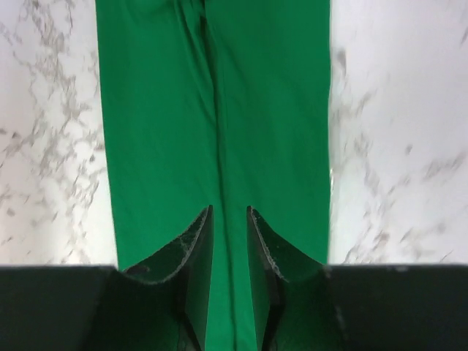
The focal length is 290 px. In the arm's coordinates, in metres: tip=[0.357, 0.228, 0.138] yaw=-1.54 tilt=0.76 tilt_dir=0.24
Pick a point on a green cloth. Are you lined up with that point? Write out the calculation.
Green cloth: pixel (215, 85)
Going straight down, the gripper lands at: (254, 182)
Gap right in the image ~ -0.035 m
Gap up in the image ~ 0.087 m
Image right, in the arm's axes = (cos(yaw), sin(yaw)) = (cos(-1.54), sin(-1.54)) = (0.031, -1.000)
Image up, in the arm's axes = (-sin(yaw), cos(yaw)) = (1.000, 0.031)
Move = gap right * image right + gap up * image up = -0.035 * (0.031, -1.000) + 0.087 * (1.000, 0.031) = (0.086, 0.038) m
New position = tip + move = (0.357, 0.228) + (0.086, 0.038) = (0.443, 0.266) m
Length of the move = sqrt(0.086**2 + 0.038**2) = 0.094 m
Lined up (within 0.02 m)? 0.094 >= 0.02, so no
